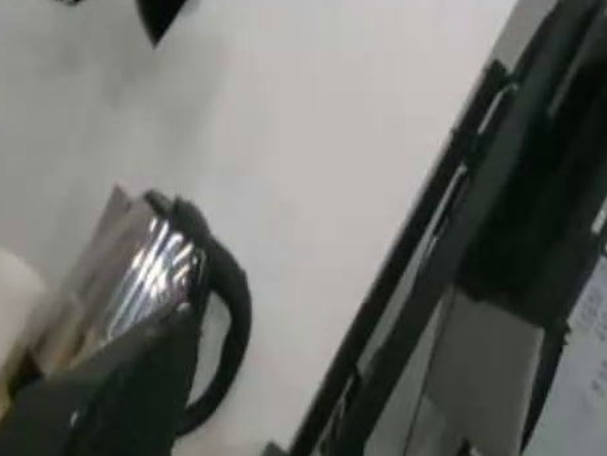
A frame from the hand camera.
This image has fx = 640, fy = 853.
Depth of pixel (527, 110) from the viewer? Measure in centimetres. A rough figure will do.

It's roughly 92 centimetres from the lens.

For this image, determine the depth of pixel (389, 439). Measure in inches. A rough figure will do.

Somewhere near 110 inches.

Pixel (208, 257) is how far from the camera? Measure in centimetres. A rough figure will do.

Maybe 78 centimetres.

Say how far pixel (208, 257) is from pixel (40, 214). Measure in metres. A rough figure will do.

Best guess: 0.23 metres.

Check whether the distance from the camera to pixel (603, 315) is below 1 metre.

nope

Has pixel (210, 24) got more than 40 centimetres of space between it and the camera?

yep

